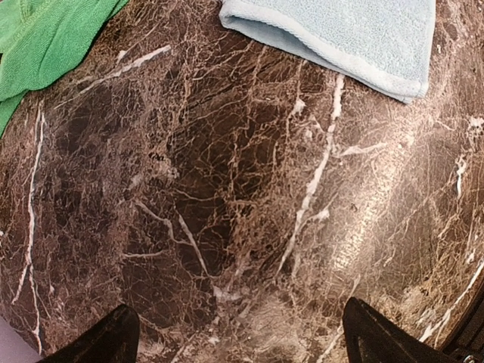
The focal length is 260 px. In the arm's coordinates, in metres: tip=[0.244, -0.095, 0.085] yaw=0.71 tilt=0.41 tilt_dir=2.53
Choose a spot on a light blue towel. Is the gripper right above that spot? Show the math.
Light blue towel: pixel (375, 41)
Going straight down, the gripper lands at: (253, 261)
Gap right in the picture: about 0.087 m
Gap up in the picture: about 0.144 m
Picture right, in the arm's axes = (cos(yaw), sin(yaw)) = (cos(0.71), sin(0.71)) = (0.758, 0.652)
Picture up, in the arm's axes = (-sin(yaw), cos(yaw)) = (-0.652, 0.758)
Move = gap right * picture right + gap up * picture up = 0.087 * (0.758, 0.652) + 0.144 * (-0.652, 0.758) = (-0.028, 0.166) m
New position = tip + move = (0.244, -0.095) + (-0.028, 0.166) = (0.216, 0.071) m
Length of the move = sqrt((-0.028)^2 + 0.166^2) = 0.168 m
Lined up (within 0.02 m)? 0.168 >= 0.02, so no
